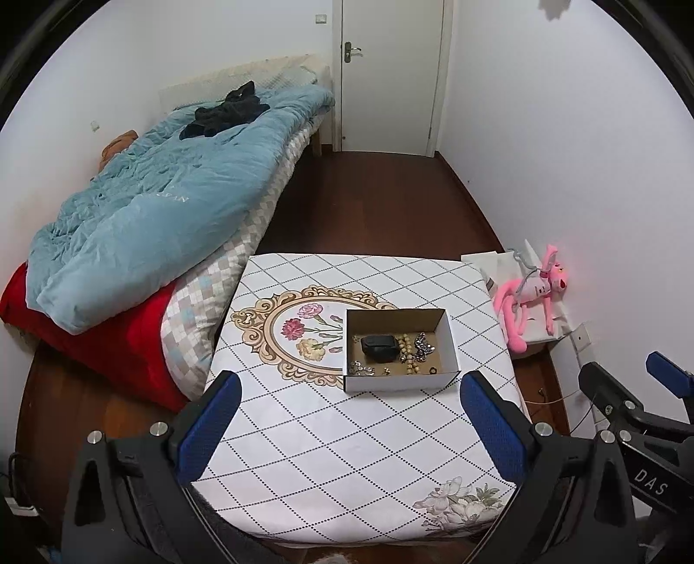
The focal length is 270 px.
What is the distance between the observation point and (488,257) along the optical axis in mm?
966

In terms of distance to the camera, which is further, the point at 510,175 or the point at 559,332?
the point at 510,175

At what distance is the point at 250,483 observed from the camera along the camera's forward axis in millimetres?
313

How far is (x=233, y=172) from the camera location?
63.3cm

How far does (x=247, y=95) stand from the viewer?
52.59 inches

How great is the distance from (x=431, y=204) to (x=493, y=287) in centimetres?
110.8

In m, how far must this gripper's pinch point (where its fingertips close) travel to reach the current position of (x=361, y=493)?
0.32

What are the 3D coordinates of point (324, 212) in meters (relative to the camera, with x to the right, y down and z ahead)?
(-0.143, -0.485, 1.517)

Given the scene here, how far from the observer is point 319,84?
60.69 inches

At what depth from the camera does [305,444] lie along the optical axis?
0.36m

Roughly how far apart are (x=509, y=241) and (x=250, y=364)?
1295 millimetres

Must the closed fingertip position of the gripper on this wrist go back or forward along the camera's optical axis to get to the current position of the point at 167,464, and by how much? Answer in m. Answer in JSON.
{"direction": "back", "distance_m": 0.081}

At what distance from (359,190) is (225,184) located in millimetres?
1233

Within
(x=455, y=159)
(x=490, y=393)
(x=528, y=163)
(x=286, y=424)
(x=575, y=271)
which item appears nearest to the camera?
(x=490, y=393)

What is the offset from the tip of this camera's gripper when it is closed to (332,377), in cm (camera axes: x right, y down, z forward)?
(-2.8, 10.5, 30.7)

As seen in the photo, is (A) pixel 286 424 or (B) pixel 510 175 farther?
(B) pixel 510 175

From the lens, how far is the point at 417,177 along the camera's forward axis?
6.141ft

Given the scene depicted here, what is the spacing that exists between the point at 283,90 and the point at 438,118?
1.32 m

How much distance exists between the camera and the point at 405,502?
0.989 ft

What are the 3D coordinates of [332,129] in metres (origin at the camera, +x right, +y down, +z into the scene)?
(-0.137, -1.441, 2.011)

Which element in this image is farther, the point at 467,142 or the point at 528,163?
the point at 467,142

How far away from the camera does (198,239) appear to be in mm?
516

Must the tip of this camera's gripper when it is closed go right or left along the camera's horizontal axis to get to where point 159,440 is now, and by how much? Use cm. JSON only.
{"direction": "left", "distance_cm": 5.8}

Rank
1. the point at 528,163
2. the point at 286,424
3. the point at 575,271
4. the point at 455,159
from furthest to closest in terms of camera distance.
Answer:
1. the point at 455,159
2. the point at 528,163
3. the point at 575,271
4. the point at 286,424

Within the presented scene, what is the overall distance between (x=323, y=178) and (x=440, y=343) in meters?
1.67

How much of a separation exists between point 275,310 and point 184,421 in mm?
464

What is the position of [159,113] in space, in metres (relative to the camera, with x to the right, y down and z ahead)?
(-1.693, -1.626, 1.509)
